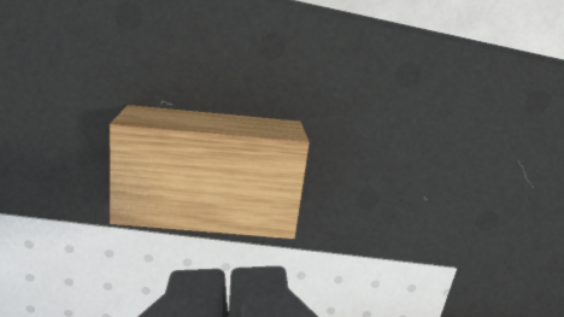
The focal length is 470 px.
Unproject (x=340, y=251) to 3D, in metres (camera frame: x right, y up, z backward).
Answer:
(0.025, -0.041, -0.208)

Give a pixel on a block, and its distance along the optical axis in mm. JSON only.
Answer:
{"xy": [206, 171], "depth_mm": 162}

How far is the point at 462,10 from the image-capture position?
0.783 m

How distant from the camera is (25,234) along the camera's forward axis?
0.193 m

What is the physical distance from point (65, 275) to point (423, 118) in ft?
0.542

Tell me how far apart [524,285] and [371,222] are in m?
0.080

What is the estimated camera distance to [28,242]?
194 millimetres

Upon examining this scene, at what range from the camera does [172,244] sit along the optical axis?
200mm

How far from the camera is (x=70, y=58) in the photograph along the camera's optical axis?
17.0 centimetres

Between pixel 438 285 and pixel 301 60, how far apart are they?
11.9cm

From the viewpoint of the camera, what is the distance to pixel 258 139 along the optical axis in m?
0.159

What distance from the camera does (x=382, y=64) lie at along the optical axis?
18.0 centimetres

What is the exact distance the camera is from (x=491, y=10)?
78.7cm

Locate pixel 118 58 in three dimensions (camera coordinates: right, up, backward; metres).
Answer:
(-0.061, 0.037, -0.172)
